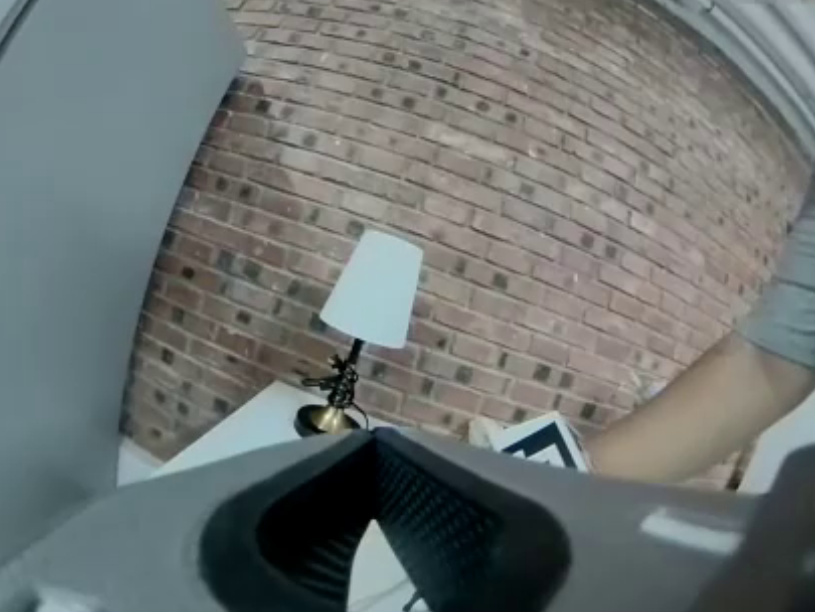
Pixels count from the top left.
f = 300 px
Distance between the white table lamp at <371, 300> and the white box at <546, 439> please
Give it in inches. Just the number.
13.2

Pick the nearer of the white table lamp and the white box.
white box

